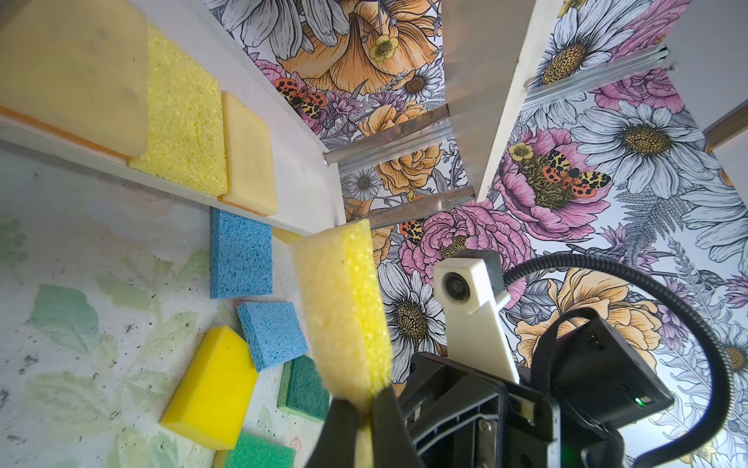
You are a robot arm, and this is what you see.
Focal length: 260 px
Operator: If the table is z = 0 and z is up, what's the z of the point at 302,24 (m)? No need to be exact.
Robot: 0.11 meters.
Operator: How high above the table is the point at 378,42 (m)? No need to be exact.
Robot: 0.23 meters.
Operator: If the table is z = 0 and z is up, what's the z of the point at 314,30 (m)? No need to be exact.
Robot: 0.12 meters.
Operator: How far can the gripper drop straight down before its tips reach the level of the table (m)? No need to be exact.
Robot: 0.22 meters.
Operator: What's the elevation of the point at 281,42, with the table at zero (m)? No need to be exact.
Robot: 0.06 meters.
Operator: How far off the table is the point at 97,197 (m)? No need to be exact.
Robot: 0.00 meters.
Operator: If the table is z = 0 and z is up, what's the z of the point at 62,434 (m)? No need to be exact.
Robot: 0.00 meters.
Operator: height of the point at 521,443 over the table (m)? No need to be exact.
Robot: 0.28 meters.
